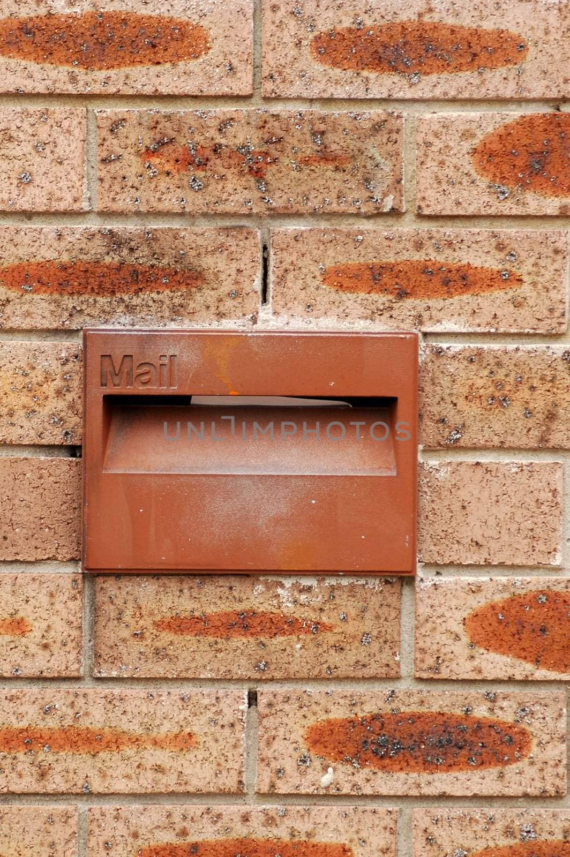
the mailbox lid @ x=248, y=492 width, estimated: 24.6 cm
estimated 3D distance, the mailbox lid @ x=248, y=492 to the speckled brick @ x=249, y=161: 25.0 cm
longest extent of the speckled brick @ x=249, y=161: 23.0 cm
